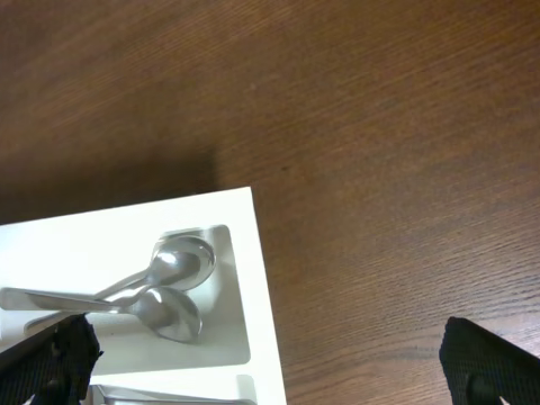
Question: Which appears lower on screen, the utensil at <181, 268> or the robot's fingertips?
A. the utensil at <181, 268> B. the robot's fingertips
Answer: B

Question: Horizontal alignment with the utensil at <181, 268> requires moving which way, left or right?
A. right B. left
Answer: B

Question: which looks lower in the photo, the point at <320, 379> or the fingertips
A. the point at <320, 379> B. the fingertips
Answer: A

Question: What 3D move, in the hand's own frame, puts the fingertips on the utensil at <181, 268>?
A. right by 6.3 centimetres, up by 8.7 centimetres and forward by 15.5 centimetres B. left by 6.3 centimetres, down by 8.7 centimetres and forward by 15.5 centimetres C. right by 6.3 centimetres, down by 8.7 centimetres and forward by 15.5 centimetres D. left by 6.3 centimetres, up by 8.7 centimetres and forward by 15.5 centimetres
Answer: B

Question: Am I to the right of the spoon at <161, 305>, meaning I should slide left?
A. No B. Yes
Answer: B

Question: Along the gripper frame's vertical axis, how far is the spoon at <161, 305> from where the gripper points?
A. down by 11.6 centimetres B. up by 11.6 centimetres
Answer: A

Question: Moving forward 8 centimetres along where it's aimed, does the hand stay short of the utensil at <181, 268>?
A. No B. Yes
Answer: B

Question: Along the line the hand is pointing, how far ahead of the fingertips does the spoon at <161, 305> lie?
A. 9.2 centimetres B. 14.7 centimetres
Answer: B

